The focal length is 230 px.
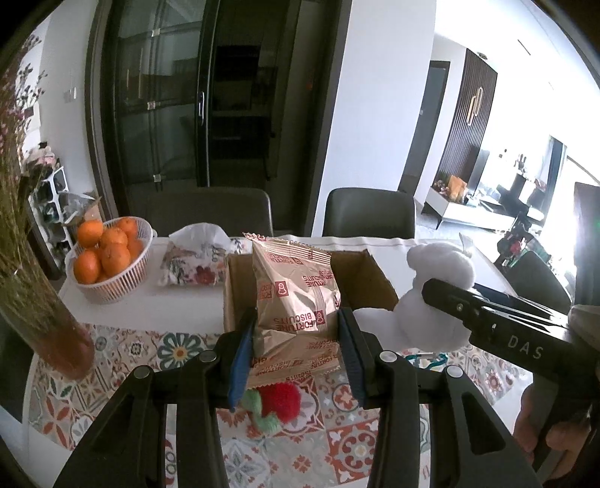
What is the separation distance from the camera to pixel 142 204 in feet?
4.569

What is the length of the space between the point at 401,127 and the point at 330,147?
517mm

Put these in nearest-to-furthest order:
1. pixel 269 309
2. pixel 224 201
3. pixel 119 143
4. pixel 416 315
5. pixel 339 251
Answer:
pixel 269 309 < pixel 416 315 < pixel 339 251 < pixel 224 201 < pixel 119 143

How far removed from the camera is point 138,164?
3.945ft

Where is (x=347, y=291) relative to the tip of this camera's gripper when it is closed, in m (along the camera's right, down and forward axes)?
(0.098, 0.036, 0.306)

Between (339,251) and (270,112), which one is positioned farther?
(270,112)

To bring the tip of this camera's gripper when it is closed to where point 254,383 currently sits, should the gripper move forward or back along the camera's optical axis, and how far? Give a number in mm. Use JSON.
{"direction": "back", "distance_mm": 20}

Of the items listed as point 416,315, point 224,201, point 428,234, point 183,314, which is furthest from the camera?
point 428,234

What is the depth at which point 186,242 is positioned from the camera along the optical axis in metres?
0.450

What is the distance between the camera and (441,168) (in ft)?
7.484

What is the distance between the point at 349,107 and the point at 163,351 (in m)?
1.404

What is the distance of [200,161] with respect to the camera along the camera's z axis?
1286 millimetres

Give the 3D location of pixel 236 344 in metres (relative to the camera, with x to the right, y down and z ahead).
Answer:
(-0.025, 0.036, 0.087)

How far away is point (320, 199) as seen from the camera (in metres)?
1.513

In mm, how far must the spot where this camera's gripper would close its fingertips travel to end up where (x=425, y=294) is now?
94

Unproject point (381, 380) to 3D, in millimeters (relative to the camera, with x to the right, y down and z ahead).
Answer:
(30, 45, 70)

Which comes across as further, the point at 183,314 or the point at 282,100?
the point at 282,100

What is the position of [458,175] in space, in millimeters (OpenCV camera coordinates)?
(2111, -1046, 2350)

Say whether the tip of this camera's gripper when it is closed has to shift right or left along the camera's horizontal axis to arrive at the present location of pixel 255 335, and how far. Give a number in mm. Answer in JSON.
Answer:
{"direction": "left", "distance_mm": 19}

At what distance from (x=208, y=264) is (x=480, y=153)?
3.400 meters

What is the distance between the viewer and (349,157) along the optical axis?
133.8 centimetres

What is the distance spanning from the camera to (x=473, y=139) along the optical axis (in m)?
2.001

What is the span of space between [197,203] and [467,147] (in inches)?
122.06

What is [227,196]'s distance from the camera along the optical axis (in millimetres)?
582

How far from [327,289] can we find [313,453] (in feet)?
0.995

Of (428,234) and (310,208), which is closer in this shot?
(310,208)

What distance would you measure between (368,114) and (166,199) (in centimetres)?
121.6
